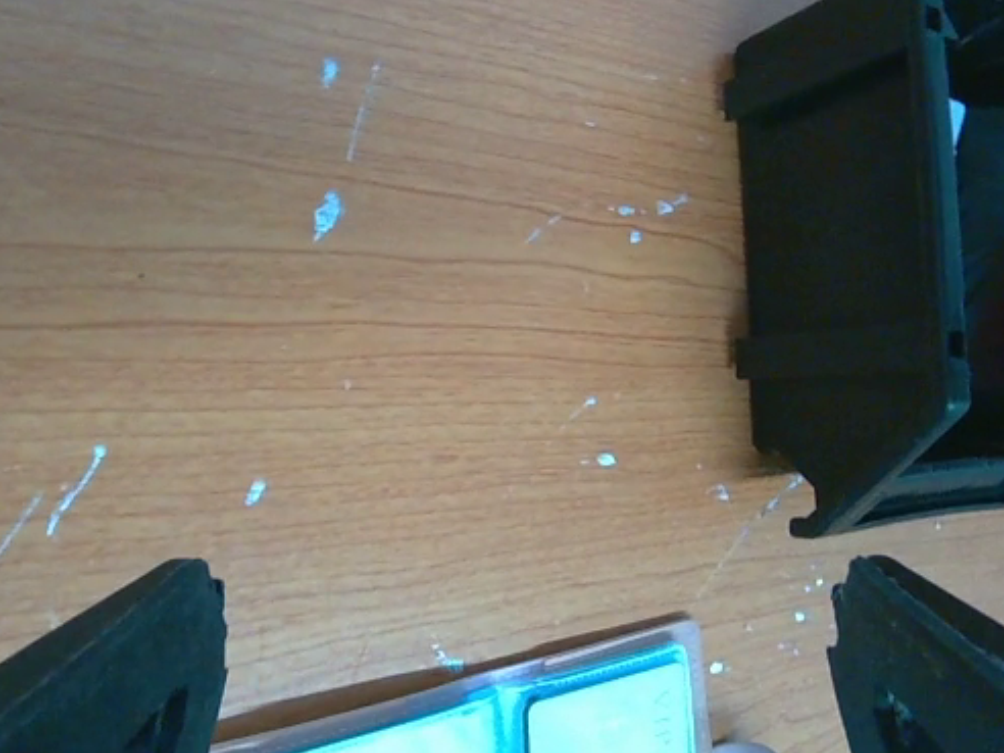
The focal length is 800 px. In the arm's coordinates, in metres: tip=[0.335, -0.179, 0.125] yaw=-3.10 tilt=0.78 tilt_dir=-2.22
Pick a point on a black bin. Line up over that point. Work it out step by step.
Black bin: at (949, 343)
Where the gripper would land: (272, 521)
Error right in the picture ≈ 0.150 m
Error up in the picture ≈ 0.042 m
Picture right, in the arm's axes = (cos(yaw), sin(yaw)) = (cos(-3.10), sin(-3.10)) = (-0.999, -0.042)
Picture up, in the arm's axes = (-sin(yaw), cos(yaw)) = (0.042, -0.999)
Move = error right × picture right + error up × picture up = 0.150 × (-0.999, -0.042) + 0.042 × (0.042, -0.999) = (-0.148, -0.048) m
Target = tip + move = (0.335, -0.179) + (-0.148, -0.048) = (0.187, -0.227) m
Length of the move = √((-0.148)² + (-0.048)²) = 0.156 m
Lined up to begin with (within 0.02 m)? 0.156 ≥ 0.02, so no
